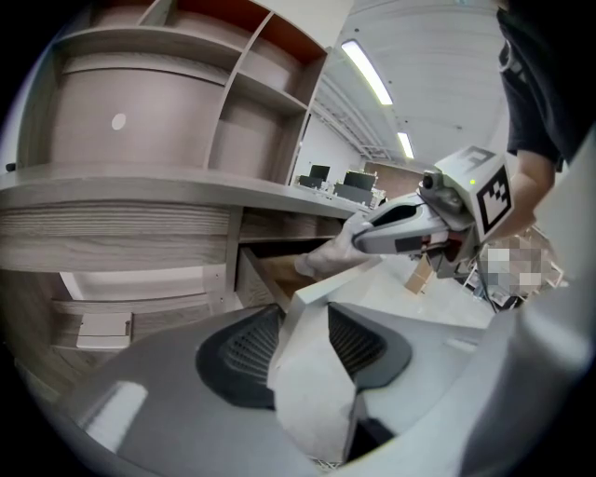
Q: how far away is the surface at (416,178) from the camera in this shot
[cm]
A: 361.8 cm
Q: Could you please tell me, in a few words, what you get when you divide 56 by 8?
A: The answer is seven
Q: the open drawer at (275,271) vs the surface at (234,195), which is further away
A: The open drawer at (275,271)
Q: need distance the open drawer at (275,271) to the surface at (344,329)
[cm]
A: 15.7 cm
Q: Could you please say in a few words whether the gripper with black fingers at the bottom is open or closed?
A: Partly open
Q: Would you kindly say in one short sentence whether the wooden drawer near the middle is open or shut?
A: The drawer is open.
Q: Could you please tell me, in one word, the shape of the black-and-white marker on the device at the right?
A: Square
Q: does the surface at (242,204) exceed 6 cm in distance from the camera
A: Yes
